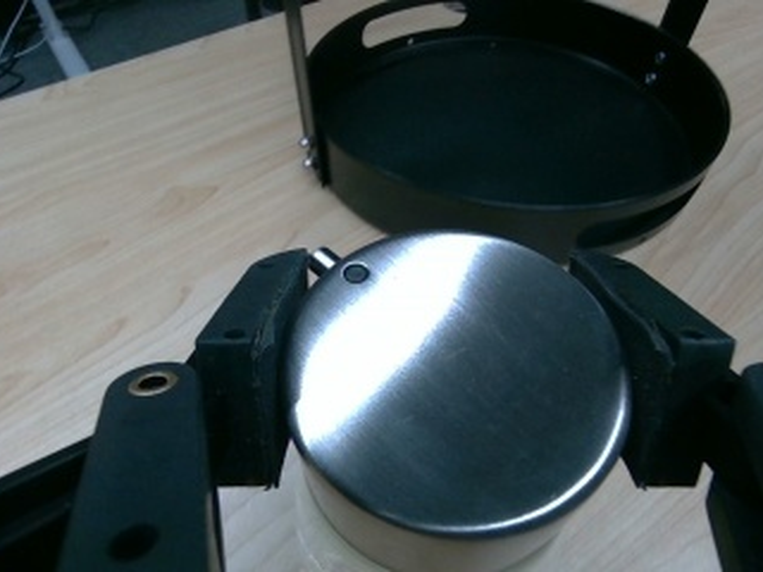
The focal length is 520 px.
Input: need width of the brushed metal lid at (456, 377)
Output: About 0.050 m.
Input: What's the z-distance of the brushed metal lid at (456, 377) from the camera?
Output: Roughly 0.077 m from the viewpoint.
